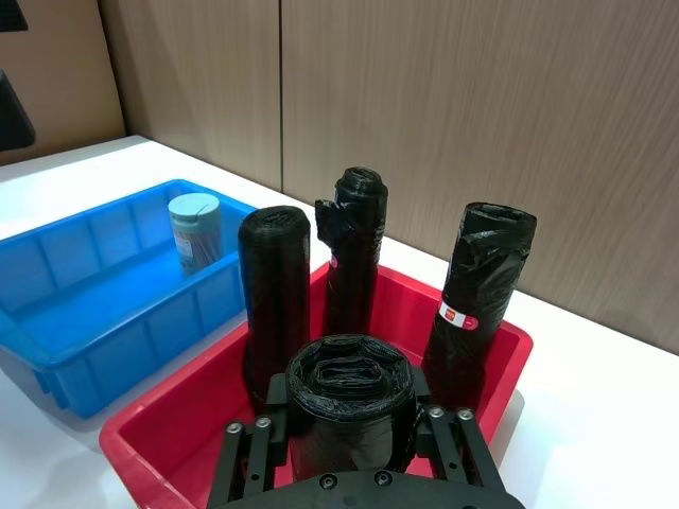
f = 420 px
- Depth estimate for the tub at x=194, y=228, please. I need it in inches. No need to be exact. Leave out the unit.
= 16
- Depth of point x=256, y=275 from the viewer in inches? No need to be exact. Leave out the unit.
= 9
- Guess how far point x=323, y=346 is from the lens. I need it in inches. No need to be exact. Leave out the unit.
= 6
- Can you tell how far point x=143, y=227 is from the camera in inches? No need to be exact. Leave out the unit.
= 19
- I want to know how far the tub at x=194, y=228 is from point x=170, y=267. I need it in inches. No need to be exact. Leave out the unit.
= 3
